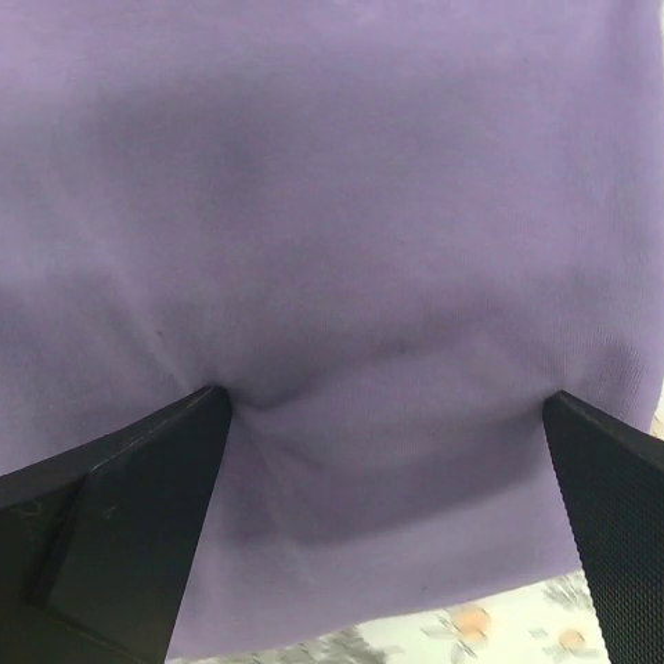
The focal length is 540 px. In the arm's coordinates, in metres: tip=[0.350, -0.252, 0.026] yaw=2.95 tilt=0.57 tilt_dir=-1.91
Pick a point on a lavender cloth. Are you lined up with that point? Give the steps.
Lavender cloth: at (376, 217)
Where the gripper would land: (381, 402)
Error right in the image ≈ -0.001 m
Error up in the image ≈ 0.050 m
Image right, in the arm's axes = (cos(yaw), sin(yaw)) = (cos(2.95), sin(2.95)) = (-0.982, 0.190)
Image up, in the arm's axes = (-sin(yaw), cos(yaw)) = (-0.190, -0.982)
Move = error right × image right + error up × image up = -0.001 × (-0.982, 0.190) + 0.050 × (-0.190, -0.982) = (-0.009, -0.049) m
New position = tip + move = (0.350, -0.252) + (-0.009, -0.049) = (0.341, -0.301) m
Length of the move = √((-0.009)² + (-0.049)²) = 0.050 m
Lined up (within 0.02 m)? 0.050 ≥ 0.02, so no
